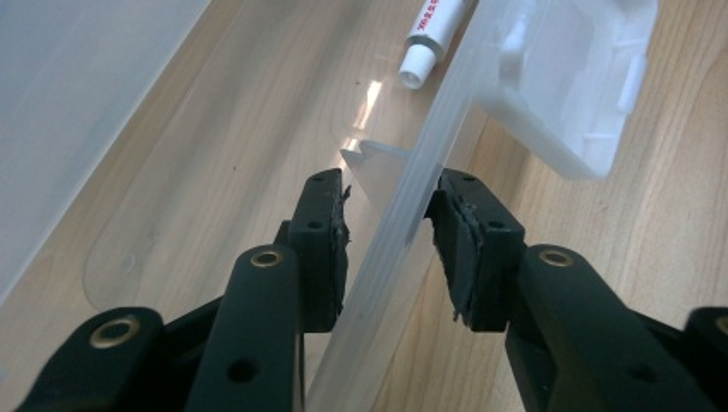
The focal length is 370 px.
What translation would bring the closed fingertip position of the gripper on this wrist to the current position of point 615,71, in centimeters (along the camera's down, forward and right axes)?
(-4.4, 0.4, 6.9)

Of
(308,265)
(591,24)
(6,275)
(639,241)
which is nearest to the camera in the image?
(308,265)

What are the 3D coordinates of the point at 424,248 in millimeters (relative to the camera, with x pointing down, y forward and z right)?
(19, 168, 27)

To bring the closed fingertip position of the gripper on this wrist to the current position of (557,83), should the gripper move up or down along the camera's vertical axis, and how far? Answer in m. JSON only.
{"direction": "up", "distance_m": 0.037}

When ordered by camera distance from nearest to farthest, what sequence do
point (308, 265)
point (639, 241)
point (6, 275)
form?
point (308, 265) → point (639, 241) → point (6, 275)

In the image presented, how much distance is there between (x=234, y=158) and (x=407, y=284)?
0.12 meters

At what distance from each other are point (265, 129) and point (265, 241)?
2.52 inches

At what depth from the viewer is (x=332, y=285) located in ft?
0.26

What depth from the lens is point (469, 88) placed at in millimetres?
84

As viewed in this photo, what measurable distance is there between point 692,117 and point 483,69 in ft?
0.46

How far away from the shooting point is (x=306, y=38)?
0.22 m

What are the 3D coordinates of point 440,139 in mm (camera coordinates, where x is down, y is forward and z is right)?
(-15, 82, 17)

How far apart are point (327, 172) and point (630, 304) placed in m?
0.13

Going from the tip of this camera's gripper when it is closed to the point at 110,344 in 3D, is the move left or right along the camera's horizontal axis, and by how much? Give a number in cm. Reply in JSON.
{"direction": "left", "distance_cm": 4.8}

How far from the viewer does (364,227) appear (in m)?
0.18

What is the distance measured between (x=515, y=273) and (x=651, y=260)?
0.11 m

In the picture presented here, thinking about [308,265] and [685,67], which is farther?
[685,67]

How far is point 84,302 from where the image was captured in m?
0.20

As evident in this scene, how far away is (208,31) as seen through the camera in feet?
0.80

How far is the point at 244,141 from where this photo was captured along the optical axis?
0.682ft

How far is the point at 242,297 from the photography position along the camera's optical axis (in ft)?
0.21

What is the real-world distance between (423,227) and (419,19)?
101 millimetres

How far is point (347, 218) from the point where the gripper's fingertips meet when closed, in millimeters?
71

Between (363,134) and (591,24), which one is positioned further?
(363,134)

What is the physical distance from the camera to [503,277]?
0.08 metres

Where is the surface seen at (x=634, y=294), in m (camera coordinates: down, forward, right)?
(0.035, 0.145, 0.106)
